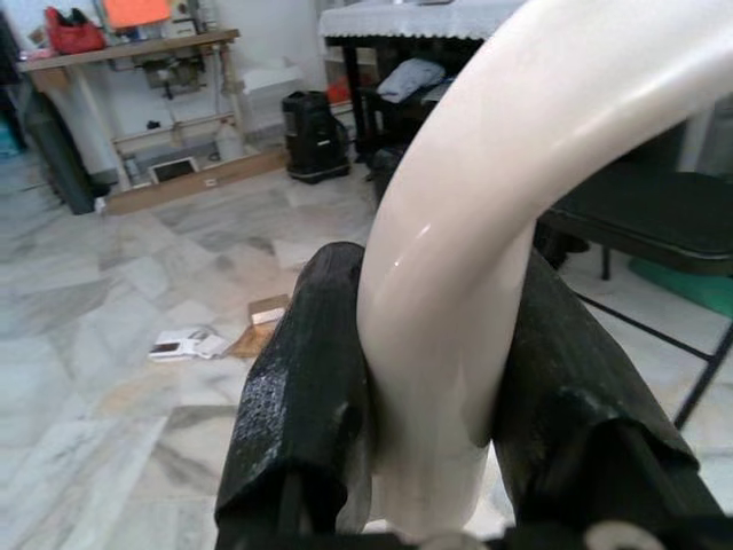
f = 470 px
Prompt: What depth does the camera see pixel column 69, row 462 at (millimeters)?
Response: About 1022 millimeters from the camera.

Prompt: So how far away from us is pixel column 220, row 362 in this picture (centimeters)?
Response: The camera is 124.1 centimeters from pixel column 220, row 362.

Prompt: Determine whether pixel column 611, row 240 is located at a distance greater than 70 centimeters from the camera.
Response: yes

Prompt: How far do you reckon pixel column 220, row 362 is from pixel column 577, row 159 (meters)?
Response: About 1.279 meters.

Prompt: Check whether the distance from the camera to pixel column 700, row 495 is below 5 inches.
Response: yes

